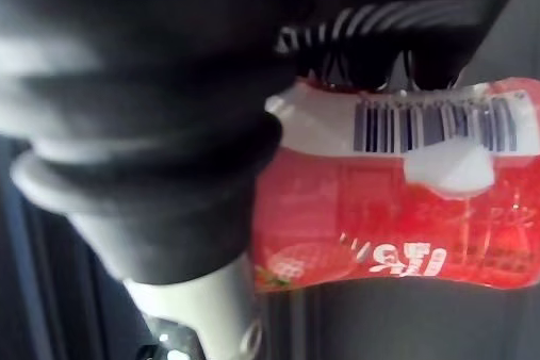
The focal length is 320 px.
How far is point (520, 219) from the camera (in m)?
0.079
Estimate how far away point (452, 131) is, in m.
0.080
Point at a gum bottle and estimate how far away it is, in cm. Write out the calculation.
Location: (430, 215)
Endpoints: (415, 93), (417, 276)
Size in the image = √((417 − 415)² + (276 − 93)²) = 183 px
Actual size ≈ 5.0 cm
Depth = focal length × actual size ÷ size in the image = 320 × 5.0 ÷ 183 = 8.7 cm
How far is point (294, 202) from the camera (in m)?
0.078
